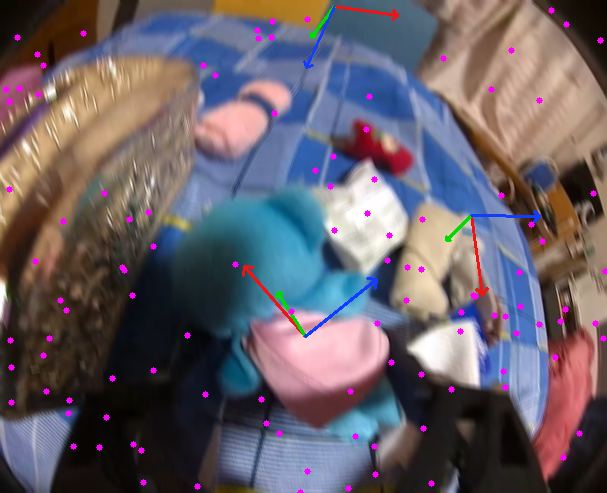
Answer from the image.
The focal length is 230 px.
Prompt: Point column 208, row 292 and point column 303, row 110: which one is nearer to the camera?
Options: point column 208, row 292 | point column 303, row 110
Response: point column 208, row 292

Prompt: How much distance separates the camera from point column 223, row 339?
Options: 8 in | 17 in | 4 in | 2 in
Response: 4 in

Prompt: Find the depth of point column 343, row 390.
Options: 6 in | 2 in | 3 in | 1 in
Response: 3 in

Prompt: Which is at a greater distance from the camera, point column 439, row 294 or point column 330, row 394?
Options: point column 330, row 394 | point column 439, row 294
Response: point column 439, row 294

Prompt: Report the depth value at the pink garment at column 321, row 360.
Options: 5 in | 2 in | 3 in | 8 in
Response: 3 in

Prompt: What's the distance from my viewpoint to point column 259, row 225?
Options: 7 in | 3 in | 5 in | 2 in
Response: 3 in

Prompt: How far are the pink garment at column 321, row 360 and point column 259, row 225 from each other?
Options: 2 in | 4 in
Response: 2 in

